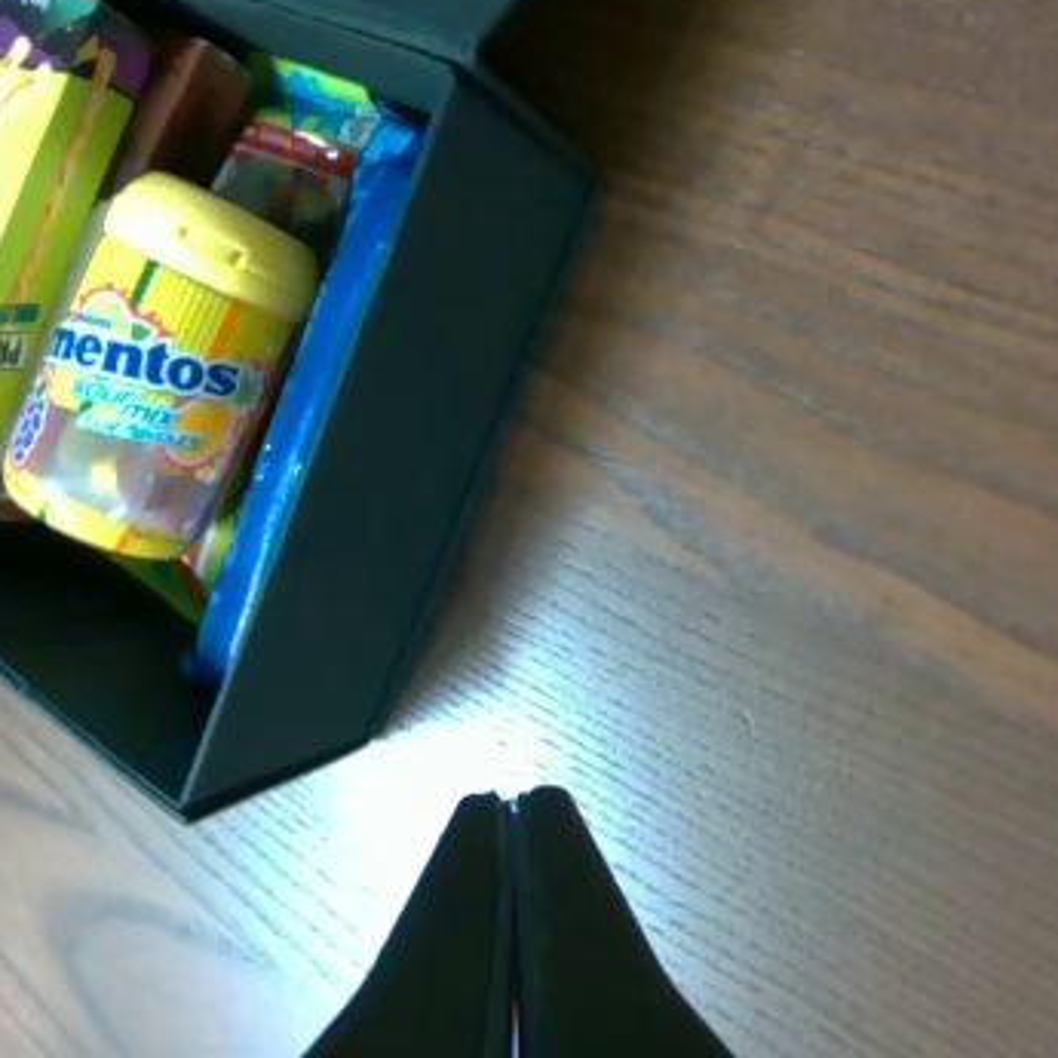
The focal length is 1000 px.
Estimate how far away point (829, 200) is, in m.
0.243
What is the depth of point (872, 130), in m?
0.238
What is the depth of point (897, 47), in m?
0.236
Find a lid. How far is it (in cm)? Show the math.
Location: (173, 219)
Opposite edges: (122, 196), (314, 292)
Size in the image = √((314 - 122)² + (292 - 196)²) = 215 px
Physical size ≈ 5.2 cm
Depth = focal length · physical size / size in the image = 1000 · 5.2 / 215 = 24.2 cm
